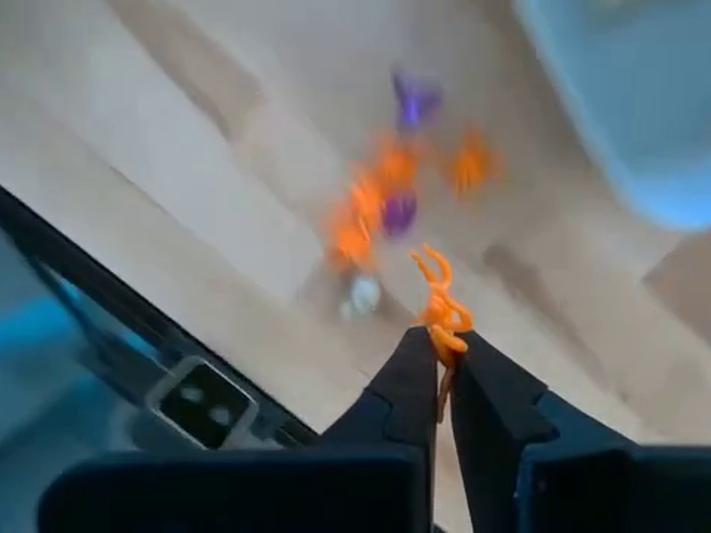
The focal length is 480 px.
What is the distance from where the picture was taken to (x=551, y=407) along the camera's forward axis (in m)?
0.07

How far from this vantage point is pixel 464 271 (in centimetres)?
23.2

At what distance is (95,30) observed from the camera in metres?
0.23

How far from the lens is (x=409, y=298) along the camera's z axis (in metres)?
0.24

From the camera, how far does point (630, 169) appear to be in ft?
0.65

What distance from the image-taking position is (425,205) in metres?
0.23

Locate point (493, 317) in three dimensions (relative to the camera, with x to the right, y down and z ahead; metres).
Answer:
(0.070, 0.026, 0.237)

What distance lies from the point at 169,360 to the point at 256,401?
0.179ft

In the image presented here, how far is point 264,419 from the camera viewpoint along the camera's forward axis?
281 mm

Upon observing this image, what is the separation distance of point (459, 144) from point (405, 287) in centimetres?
7.5

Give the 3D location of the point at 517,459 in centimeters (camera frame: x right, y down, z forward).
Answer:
(2.0, 2.4, 5.9)

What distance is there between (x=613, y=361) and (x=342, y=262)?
0.15m

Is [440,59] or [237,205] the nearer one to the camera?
[440,59]

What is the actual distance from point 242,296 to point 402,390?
0.656 ft

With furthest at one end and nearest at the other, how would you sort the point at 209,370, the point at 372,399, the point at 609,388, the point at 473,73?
the point at 209,370 > the point at 609,388 > the point at 473,73 > the point at 372,399

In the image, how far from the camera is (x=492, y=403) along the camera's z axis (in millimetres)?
69

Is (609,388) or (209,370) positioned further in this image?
(209,370)

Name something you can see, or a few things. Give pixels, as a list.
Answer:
- orange trinket [440, 308]
